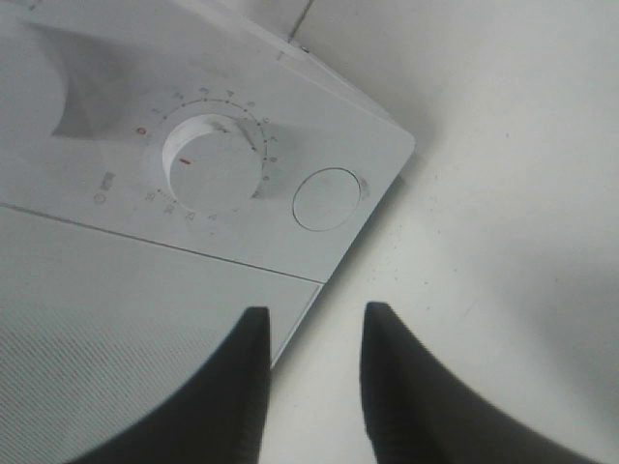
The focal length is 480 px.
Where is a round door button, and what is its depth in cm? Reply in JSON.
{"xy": [325, 198], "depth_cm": 23.3}
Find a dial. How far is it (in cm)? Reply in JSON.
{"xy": [212, 166], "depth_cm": 18.5}
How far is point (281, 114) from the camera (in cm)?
20.3
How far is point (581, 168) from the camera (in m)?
0.187
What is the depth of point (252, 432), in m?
0.077
